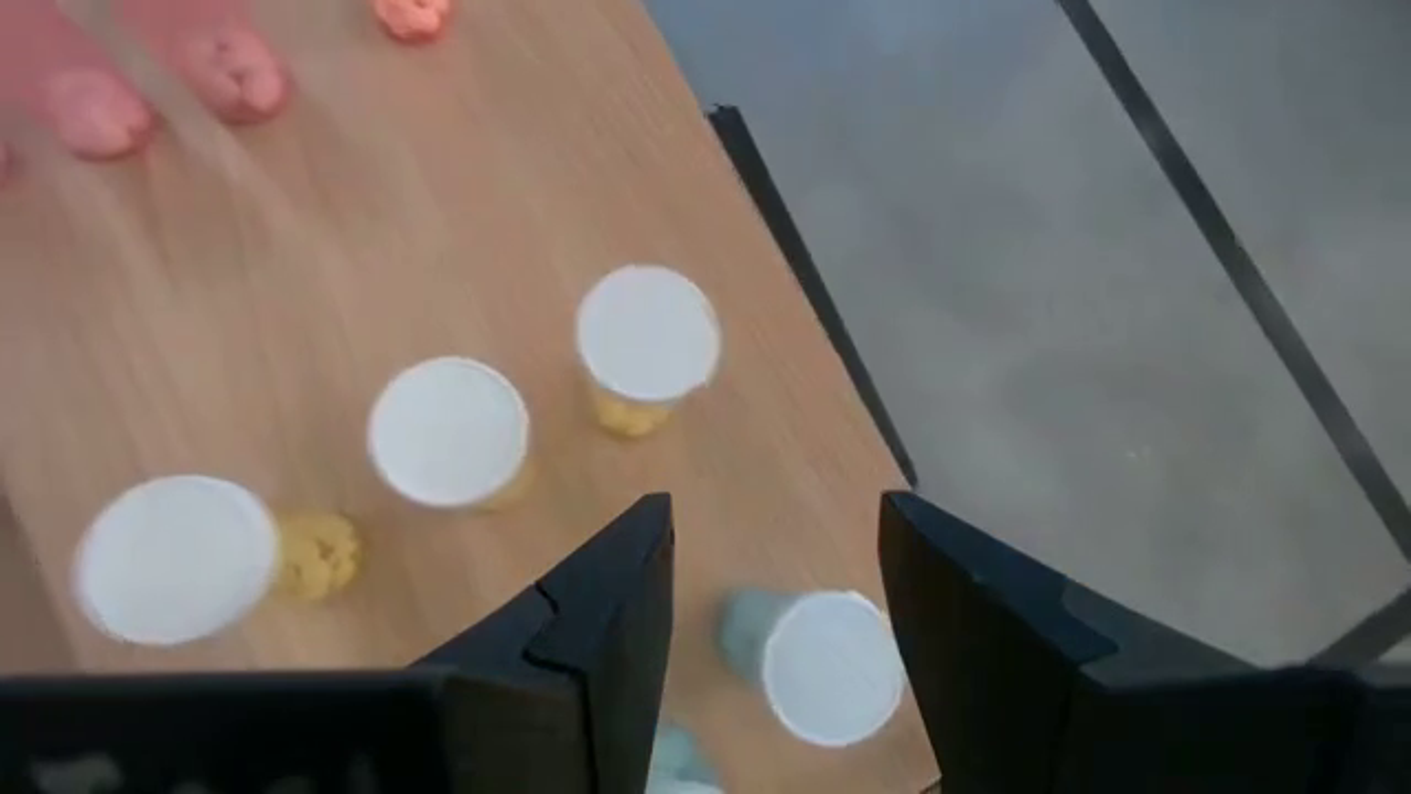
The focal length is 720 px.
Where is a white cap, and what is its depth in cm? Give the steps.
Position in the image: (179, 550)
Opposite edges: (175, 477), (175, 642)
Size in the image = 642 - 477 = 165 px
Real size ≈ 2.6 cm
Depth = focal length * real size / size in the image = 720 * 2.6 / 165 = 11.3 cm
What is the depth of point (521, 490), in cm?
17.9
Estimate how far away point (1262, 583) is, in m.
1.347
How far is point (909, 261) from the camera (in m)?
1.350
